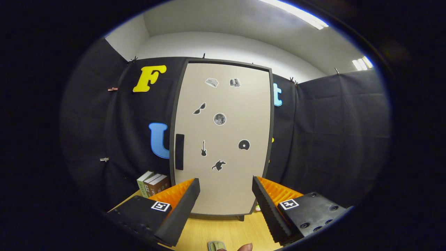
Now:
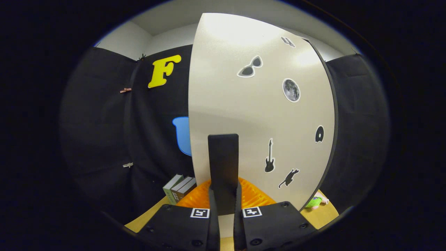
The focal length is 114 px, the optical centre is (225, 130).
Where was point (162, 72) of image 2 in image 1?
[147, 79]
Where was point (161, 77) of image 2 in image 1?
[146, 84]
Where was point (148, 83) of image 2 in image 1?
[134, 87]
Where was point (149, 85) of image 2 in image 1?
[134, 89]
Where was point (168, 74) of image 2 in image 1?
[152, 82]
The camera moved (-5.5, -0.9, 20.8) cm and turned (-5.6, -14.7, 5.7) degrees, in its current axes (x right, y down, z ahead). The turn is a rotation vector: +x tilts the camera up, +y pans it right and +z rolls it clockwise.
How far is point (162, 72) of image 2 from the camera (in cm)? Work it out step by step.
Same point in image 1: (147, 79)
Lens distortion: too large to triangulate
Depth ~ 64.5 cm
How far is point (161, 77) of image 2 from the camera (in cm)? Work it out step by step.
Same point in image 1: (146, 84)
Lens distortion: too large to triangulate
Depth ~ 64.9 cm
